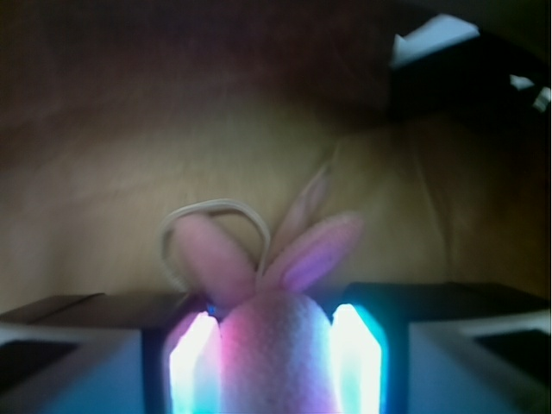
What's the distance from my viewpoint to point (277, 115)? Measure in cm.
Roughly 7.4 cm from the viewpoint.
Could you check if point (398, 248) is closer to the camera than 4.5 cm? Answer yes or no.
no
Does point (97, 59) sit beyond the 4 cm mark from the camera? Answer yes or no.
yes
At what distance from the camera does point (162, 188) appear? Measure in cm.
It's 7.1 cm away.
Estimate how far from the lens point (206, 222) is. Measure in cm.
Approximately 7.4 cm.
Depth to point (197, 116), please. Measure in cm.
Roughly 7.1 cm from the viewpoint.
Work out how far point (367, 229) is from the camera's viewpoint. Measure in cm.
Approximately 8.0 cm.
